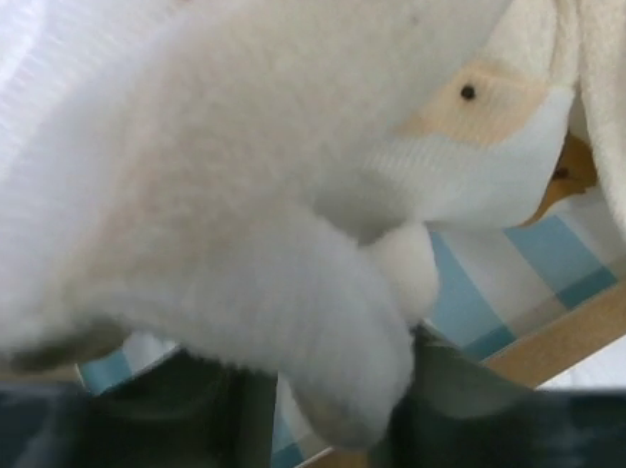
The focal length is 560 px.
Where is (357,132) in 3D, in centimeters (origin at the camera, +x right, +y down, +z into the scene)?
(0.5, -1.1, 6.3)

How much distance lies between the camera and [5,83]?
0.218ft

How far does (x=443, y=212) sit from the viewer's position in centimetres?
11.1

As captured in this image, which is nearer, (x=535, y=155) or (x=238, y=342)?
(x=238, y=342)

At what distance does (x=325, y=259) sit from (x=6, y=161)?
39mm

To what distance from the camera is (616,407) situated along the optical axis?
33 mm

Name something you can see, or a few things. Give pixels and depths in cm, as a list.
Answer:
- striped mattress (533, 274): 18.6 cm

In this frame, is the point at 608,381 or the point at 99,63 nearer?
the point at 99,63

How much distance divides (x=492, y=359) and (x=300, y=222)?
0.362ft

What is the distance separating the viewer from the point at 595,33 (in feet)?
0.315

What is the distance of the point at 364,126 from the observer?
63 millimetres

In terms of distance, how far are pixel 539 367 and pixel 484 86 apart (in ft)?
0.297

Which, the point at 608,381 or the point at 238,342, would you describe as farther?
the point at 608,381

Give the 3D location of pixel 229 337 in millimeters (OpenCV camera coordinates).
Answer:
(-9, 11, 62)

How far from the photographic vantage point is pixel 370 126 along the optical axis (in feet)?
0.208

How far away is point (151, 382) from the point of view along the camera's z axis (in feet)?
0.258

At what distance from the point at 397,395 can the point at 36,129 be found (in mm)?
56

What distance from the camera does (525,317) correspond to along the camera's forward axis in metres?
0.180
